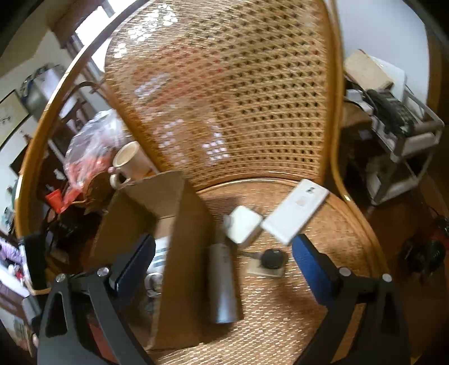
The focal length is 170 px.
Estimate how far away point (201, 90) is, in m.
0.223
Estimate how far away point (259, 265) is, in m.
0.207
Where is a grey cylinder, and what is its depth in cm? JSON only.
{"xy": [223, 283], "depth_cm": 18.9}
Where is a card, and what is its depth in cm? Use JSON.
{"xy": [255, 269], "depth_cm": 21.1}
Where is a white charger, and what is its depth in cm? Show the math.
Location: (243, 227)
Endpoints: (228, 238), (255, 211)
Span in pixels = sqrt((255 - 228)**2 + (238 - 211)**2) = 38 px
Actual span ~ 5.4 cm
Depth = focal length * actual span / span in pixels = 170 * 5.4 / 38 = 24.2 cm
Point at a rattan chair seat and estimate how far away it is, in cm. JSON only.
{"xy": [281, 323], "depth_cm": 15.1}
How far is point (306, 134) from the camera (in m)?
0.217
